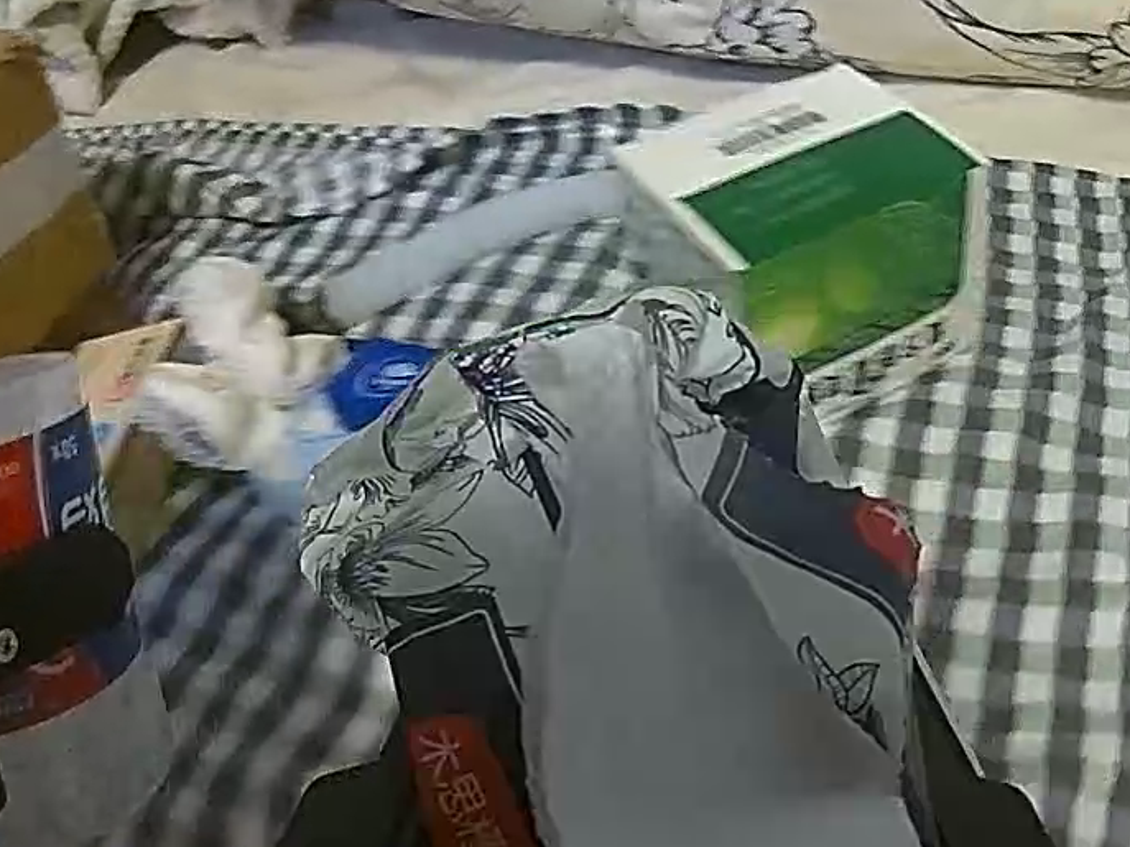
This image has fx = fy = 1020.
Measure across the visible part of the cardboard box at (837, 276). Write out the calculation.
Physical size ≈ 10.2 cm
Opposite edges: (765, 92), (881, 389)
Size in pixels = √((881 - 765)² + (389 - 92)²) = 319 px
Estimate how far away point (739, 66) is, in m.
0.511
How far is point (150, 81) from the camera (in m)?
0.625
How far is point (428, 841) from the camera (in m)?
0.087
